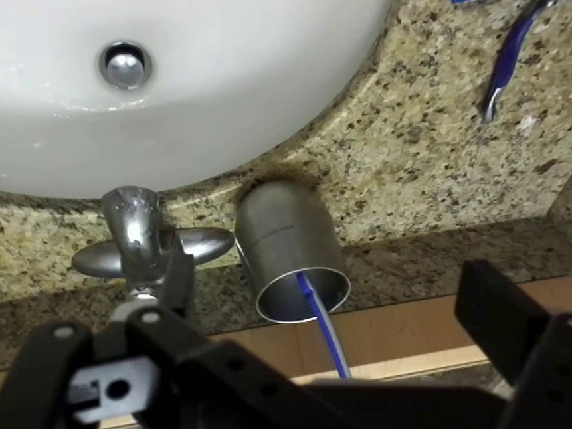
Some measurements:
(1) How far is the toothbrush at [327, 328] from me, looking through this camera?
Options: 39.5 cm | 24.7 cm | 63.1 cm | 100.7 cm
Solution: 39.5 cm
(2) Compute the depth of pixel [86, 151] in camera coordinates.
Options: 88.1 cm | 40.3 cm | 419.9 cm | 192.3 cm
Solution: 40.3 cm
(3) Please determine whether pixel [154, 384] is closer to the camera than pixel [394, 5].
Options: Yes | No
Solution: Yes
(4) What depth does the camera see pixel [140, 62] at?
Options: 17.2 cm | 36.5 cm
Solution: 36.5 cm
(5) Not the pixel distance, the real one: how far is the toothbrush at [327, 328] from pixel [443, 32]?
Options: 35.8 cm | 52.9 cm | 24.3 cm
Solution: 24.3 cm
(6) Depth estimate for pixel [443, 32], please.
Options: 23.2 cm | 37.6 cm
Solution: 37.6 cm
